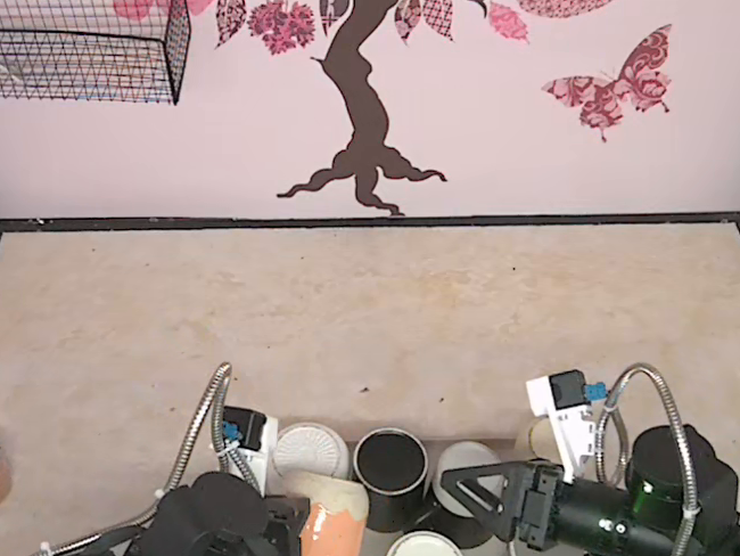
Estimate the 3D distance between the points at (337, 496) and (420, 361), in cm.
35.2
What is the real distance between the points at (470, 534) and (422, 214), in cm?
51.2
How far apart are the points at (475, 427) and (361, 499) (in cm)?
27.6
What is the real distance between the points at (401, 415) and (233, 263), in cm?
34.4
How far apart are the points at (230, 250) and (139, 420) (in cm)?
30.3
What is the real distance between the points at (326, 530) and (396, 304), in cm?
44.9
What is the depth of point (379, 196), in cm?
125.4
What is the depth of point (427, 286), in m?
1.162
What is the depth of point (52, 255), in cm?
121.3
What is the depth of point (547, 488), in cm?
65.0
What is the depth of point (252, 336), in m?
1.107
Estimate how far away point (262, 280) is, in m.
1.171
